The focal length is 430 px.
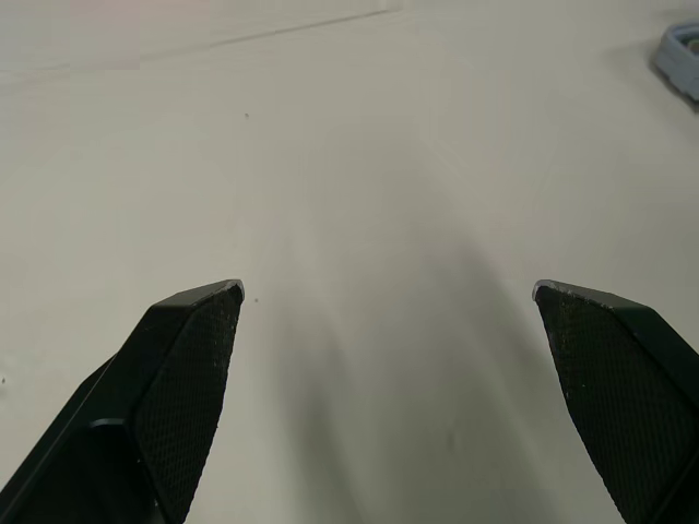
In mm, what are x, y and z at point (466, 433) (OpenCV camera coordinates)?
(40, 61, 149)

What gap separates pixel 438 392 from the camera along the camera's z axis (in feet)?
0.52

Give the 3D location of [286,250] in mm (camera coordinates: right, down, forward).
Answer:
(-29, -4, 192)

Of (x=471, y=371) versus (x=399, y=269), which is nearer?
(x=471, y=371)

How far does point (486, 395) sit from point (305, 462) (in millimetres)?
69

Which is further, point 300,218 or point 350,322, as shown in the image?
point 300,218

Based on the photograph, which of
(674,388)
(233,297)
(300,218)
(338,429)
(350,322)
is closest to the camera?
(674,388)

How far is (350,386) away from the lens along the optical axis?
0.16 meters

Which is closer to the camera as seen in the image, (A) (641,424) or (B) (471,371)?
(A) (641,424)

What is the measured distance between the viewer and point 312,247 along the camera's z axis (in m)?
0.19

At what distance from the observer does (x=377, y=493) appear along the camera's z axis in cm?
14.1

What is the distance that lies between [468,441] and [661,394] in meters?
0.10

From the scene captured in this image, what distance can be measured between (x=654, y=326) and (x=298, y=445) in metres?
0.12

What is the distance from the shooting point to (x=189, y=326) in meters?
0.07

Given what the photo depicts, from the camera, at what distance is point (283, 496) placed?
0.449 feet

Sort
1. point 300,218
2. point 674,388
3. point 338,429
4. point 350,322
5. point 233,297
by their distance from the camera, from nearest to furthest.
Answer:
1. point 674,388
2. point 233,297
3. point 338,429
4. point 350,322
5. point 300,218

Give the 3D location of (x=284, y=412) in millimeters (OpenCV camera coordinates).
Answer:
(-24, 54, 153)

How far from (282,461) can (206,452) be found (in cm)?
7.4

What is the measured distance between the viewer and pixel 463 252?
7.62 inches

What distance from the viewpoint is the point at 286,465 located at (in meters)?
0.14

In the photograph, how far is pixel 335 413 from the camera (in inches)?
6.09

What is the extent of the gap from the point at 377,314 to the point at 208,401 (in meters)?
0.10

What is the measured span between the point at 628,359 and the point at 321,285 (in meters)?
0.13
